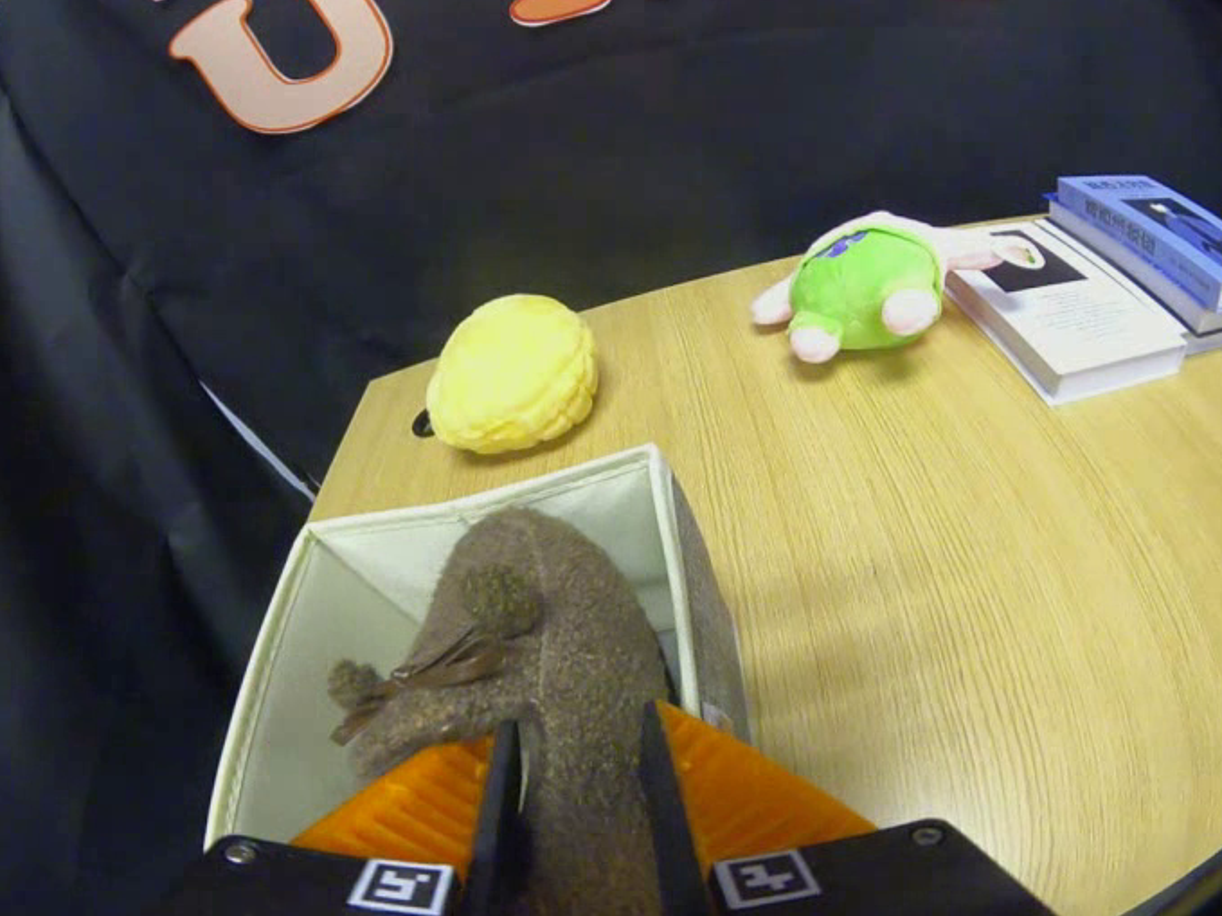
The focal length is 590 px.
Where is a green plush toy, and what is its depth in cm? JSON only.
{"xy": [857, 303], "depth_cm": 39.6}
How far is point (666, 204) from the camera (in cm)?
64.9
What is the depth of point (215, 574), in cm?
79.3
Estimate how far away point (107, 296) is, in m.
0.645
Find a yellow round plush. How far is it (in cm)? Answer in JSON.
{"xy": [513, 384], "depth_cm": 47.5}
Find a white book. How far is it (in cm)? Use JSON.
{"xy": [1057, 297], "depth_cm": 37.2}
